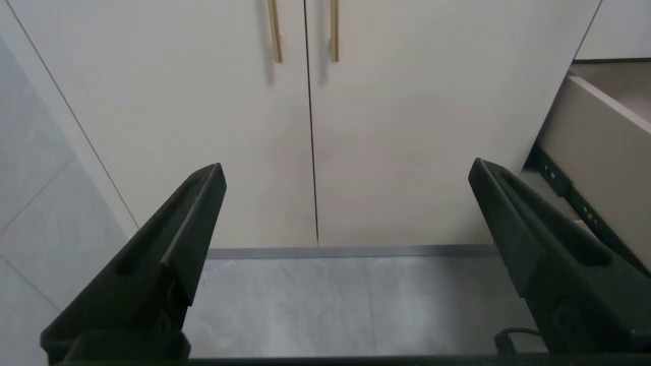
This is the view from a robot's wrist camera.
> Can you measure the spot at (570, 90) to the spot at (253, 121), in m? Roughly is fine.
0.51 metres
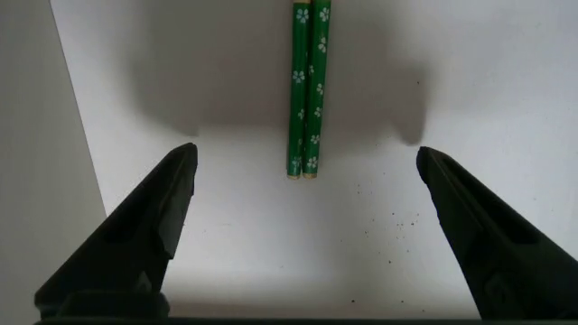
> Can you measure the spot at (535, 181) to the spot at (225, 206), in m? Roughly is fine.
0.16 metres
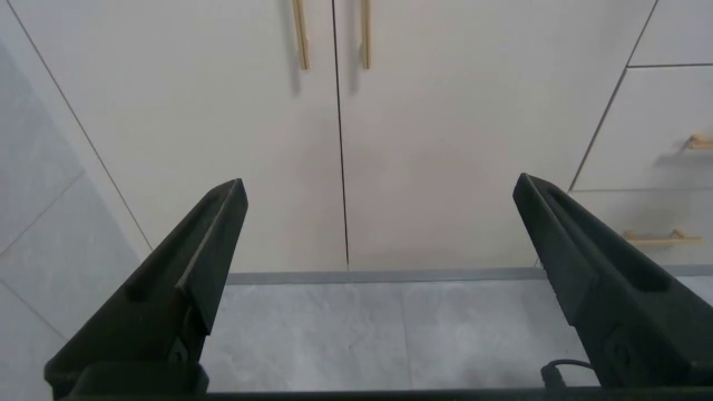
> Can you measure the spot at (35, 146) to the spot at (204, 38), in m? Roughly is fine.
0.30 metres
